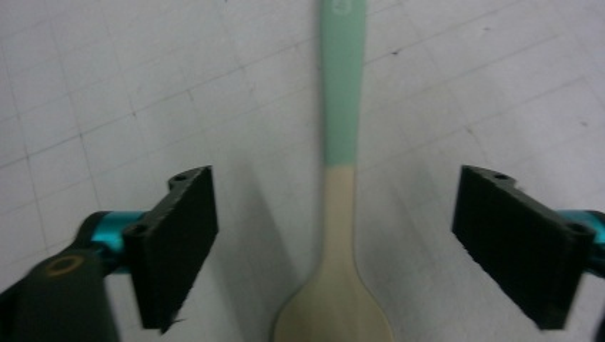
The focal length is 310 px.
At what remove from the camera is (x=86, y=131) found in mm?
125

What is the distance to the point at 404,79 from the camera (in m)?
0.12

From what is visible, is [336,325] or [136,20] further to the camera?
[136,20]

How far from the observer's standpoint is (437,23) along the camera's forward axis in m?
0.12

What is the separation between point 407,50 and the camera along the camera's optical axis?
0.12m

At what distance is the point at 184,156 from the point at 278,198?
40 mm

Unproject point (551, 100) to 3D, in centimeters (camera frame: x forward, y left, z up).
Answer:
(11.4, -9.2, 2.6)

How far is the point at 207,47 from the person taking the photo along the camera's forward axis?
5.04 inches

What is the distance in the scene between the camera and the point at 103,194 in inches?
4.68

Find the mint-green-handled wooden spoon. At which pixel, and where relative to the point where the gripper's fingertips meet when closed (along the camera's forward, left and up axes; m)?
[338,214], offset (-0.002, -0.004, -0.009)

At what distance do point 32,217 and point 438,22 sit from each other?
0.18m

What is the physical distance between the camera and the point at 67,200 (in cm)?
12.0

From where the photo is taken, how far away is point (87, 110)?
12.7 cm

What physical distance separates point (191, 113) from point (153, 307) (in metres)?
0.08

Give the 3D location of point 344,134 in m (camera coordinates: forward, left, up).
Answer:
(0.116, -0.016, 0.013)

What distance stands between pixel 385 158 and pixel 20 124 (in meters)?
0.15

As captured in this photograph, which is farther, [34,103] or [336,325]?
[34,103]
